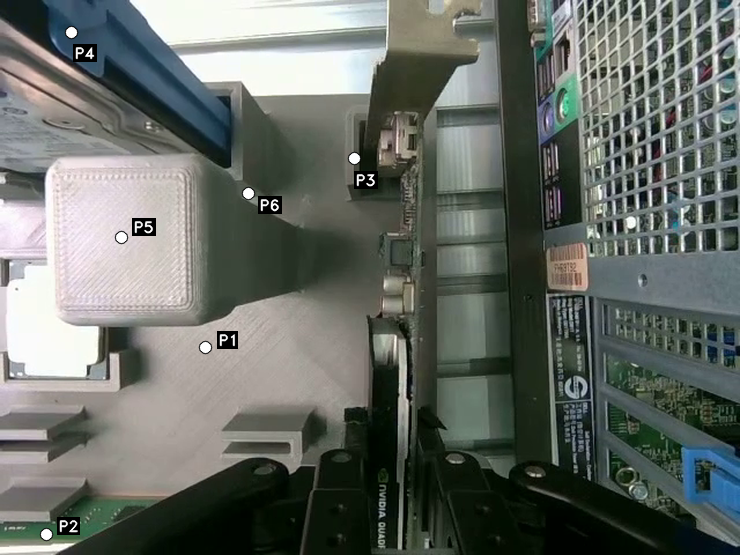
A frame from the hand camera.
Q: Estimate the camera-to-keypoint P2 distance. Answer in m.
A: 0.195m.
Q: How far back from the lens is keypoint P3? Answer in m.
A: 0.179m.
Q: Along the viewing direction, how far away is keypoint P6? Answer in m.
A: 0.203m.
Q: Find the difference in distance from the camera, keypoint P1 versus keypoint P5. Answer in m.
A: 0.143m.
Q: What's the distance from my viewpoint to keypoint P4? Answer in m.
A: 0.088m.
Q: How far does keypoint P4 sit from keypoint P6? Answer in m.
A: 0.115m.
